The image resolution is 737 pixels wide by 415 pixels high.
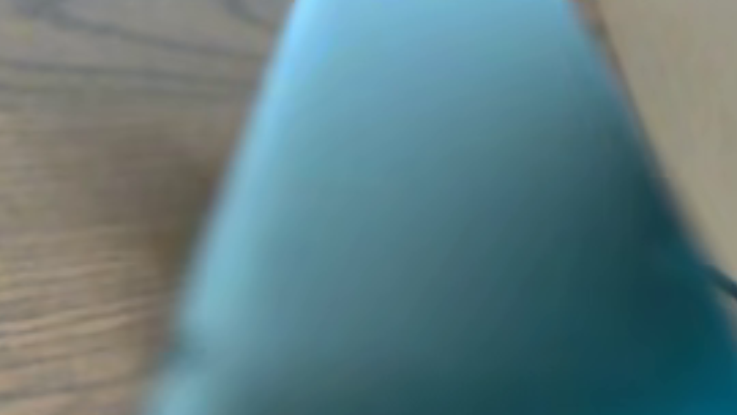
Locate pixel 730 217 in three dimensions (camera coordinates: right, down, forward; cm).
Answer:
(37.8, 1.1, 92.4)

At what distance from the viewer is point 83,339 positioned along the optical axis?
15.96 inches

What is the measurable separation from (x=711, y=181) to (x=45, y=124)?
2.350 ft

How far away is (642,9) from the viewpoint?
37.98 inches

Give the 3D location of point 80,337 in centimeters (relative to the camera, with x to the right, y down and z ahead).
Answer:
(-13.2, 6.0, 40.5)

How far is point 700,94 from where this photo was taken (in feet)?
3.06

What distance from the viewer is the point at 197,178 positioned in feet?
1.61

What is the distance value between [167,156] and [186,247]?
0.167 feet

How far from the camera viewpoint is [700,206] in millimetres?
943

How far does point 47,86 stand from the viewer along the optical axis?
446 millimetres

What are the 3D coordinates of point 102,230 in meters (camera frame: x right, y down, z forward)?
(-0.129, 0.012, 0.436)

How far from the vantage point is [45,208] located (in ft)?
1.37

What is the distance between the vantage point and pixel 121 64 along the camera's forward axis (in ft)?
1.59

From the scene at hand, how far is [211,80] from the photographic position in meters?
0.53
